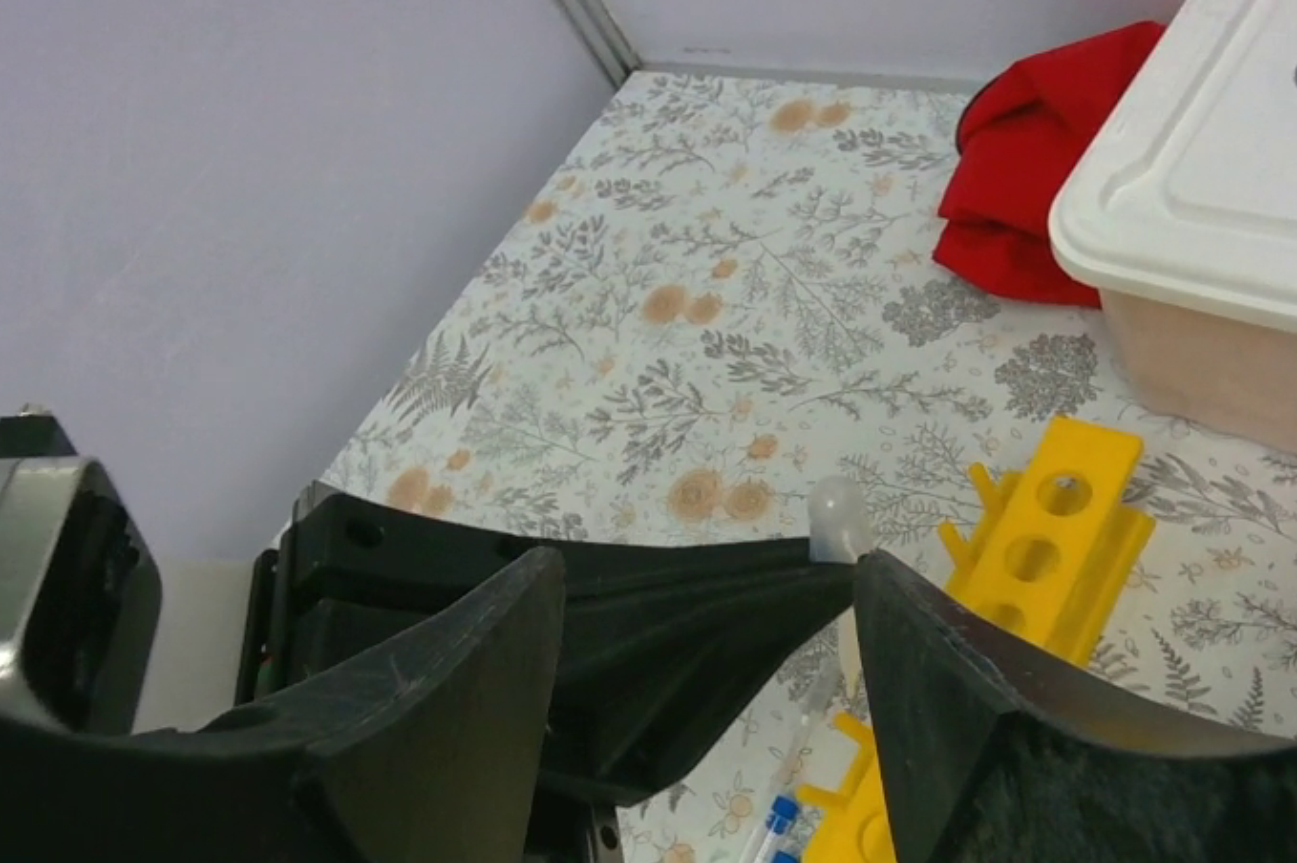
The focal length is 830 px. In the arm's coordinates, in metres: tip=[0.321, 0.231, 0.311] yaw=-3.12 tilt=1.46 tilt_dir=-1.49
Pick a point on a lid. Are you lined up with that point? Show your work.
Lid: at (1286, 199)
Spot straight below the gripper: (1008, 827)
Gap right in the image ≈ 0.159 m
Gap up in the image ≈ 0.178 m
Image right, in the arm's axes = (cos(yaw), sin(yaw)) = (cos(-3.12), sin(-3.12)) = (-1.000, -0.022)
Image up, in the arm's axes = (-sin(yaw), cos(yaw)) = (0.022, -1.000)
Move = gap right * image right + gap up * image up = 0.159 * (-1.000, -0.022) + 0.178 * (0.022, -1.000) = (-0.155, -0.181) m
Target = tip + move = (0.321, 0.231) + (-0.155, -0.181) = (0.166, 0.050) m
Length of the move = sqrt((-0.155)^2 + (-0.181)^2) = 0.238 m
Lined up (within 0.02 m)? 0.238 >= 0.02, so no
